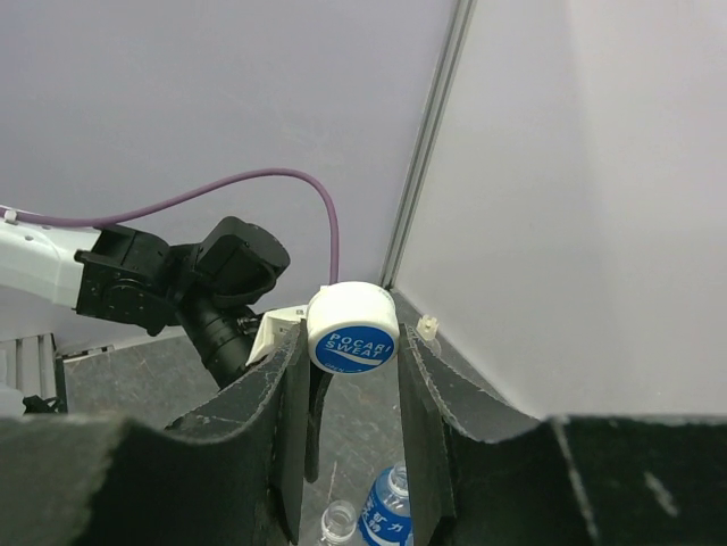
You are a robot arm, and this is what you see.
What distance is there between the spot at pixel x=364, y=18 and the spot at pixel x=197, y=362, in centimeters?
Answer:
Around 66.4 centimeters.
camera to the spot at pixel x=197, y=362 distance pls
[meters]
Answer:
Around 0.782 meters.
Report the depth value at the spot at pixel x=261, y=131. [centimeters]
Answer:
Around 77.2 centimeters.
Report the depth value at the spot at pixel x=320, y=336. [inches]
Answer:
Around 5.1 inches.
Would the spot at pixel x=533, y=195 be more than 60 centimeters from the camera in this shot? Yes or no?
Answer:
Yes.
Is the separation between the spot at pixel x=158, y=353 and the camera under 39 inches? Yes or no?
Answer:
Yes.
